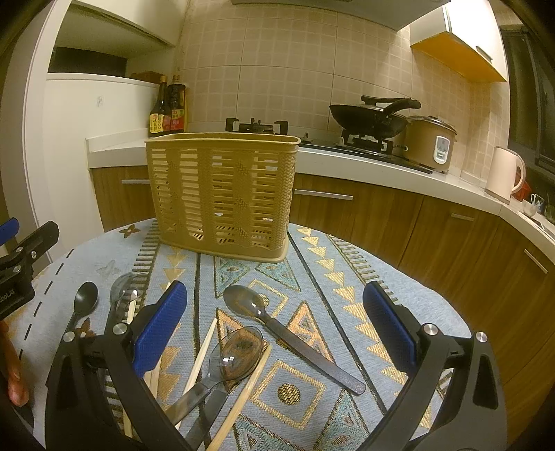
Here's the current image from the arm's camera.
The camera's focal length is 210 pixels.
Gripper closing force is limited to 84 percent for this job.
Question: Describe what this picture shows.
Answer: A gripper with blue-padded jaws reaches over a patterned blue cloth holding spoons and light-coloured sticks, with a yellow basket and a kitchen counter behind.

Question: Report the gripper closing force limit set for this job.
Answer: The gripper closing force limit is 84 percent.

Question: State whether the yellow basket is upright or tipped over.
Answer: The yellow basket is upright.

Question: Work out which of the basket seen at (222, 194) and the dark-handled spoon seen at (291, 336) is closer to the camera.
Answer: the dark-handled spoon

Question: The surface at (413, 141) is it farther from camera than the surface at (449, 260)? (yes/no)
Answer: yes

